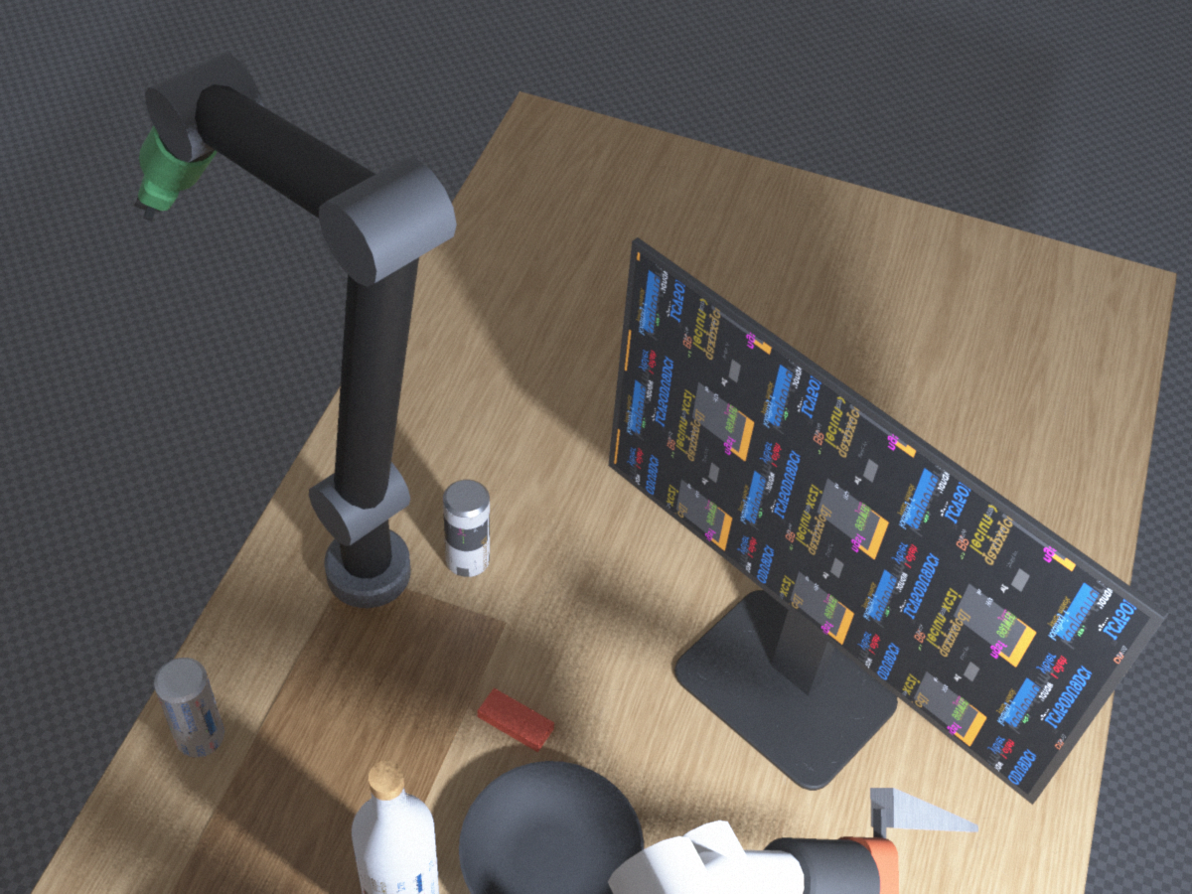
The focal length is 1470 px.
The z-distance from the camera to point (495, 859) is 154 cm.
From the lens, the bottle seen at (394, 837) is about 133 cm away.
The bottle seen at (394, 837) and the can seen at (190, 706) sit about 31 cm from each other.
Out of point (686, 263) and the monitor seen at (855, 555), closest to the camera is the monitor seen at (855, 555).
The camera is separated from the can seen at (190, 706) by 151 cm.
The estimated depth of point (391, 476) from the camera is 161 cm.
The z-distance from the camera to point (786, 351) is 133 cm.
